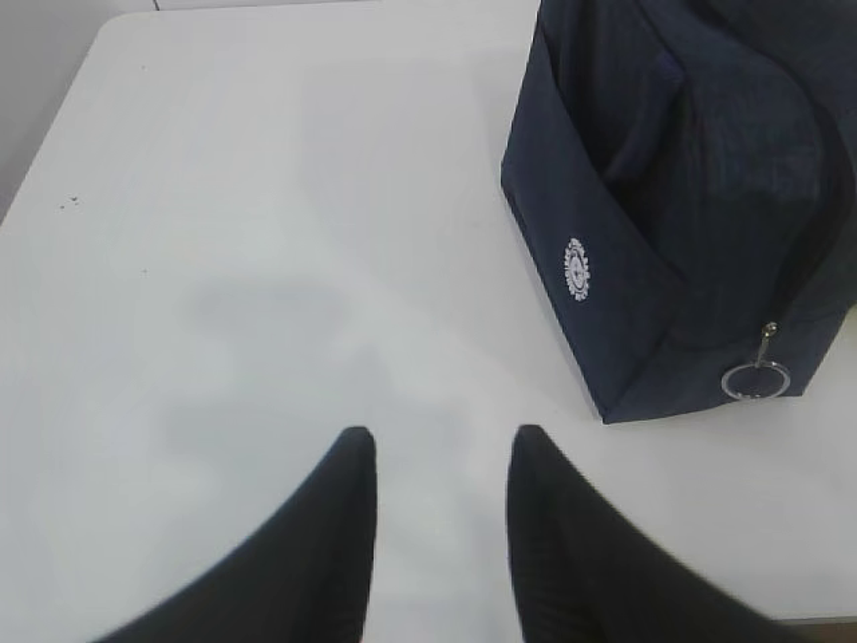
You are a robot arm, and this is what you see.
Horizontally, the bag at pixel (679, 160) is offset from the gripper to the right.
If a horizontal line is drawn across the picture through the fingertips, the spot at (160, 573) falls below it.
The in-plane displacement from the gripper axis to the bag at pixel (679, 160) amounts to 0.09 metres to the right and 0.04 metres up.
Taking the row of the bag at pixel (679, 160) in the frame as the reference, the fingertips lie below it.
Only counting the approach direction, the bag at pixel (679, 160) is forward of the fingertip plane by 0.15 metres.
